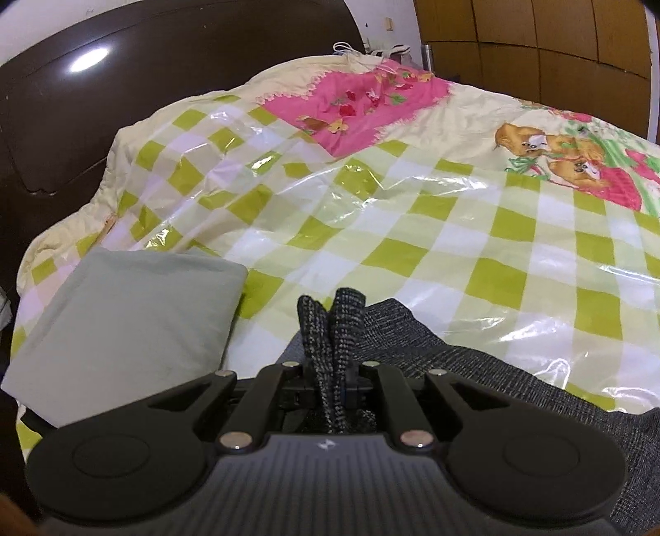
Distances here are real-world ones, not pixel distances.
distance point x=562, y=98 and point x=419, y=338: ~216.5 cm
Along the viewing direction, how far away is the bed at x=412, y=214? ~37.2 cm
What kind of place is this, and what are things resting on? It looks like a bedroom, with the cloths resting on a bed covered by a shiny checkered plastic sheet.
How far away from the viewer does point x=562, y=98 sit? ~127.4 cm
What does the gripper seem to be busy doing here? It seems to be pinching and handling a piece of dark grey fabric, perhaps to fold or move it.
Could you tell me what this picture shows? A black gripper holds up a bunched piece of dark speckled fabric over a bed with a green and white checkered plastic cover, with a folded light grey cloth to the left and a floral blanket with cartoon animals behind.
